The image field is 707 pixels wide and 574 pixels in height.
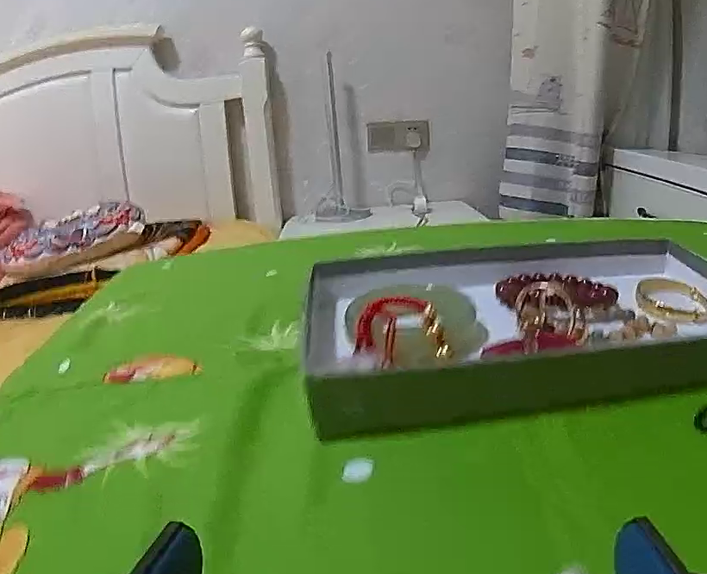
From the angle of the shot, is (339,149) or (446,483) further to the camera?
(339,149)

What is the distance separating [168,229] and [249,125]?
36.4cm

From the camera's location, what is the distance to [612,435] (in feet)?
0.691

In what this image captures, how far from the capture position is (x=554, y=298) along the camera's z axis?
0.318 m

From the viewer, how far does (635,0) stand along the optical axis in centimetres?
86.1

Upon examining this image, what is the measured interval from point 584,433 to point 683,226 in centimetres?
47.4

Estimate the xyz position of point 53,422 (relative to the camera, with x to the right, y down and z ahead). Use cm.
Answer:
(-17.8, 7.1, 26.9)

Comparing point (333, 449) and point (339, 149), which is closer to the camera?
point (333, 449)

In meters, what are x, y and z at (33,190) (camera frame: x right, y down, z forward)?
(-0.992, -0.341, 1.425)

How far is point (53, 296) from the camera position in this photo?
40.26 inches

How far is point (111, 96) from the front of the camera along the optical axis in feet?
4.476

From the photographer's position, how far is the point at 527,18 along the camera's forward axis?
114.5 cm

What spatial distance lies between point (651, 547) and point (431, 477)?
4.88 inches

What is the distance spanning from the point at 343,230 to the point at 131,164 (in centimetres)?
67.6

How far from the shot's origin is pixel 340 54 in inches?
55.02

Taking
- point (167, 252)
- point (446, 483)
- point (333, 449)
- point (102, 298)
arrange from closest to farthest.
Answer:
point (446, 483) < point (333, 449) < point (102, 298) < point (167, 252)

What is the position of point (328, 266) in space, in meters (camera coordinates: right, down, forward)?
(-0.018, -0.015, 0.380)

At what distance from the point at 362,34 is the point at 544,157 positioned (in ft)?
2.036

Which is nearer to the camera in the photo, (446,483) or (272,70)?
(446,483)

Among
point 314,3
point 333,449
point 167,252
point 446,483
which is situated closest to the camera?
point 446,483

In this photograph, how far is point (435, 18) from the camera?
1.367 m

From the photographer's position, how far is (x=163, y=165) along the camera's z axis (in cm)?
144.1

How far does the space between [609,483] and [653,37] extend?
3.582ft
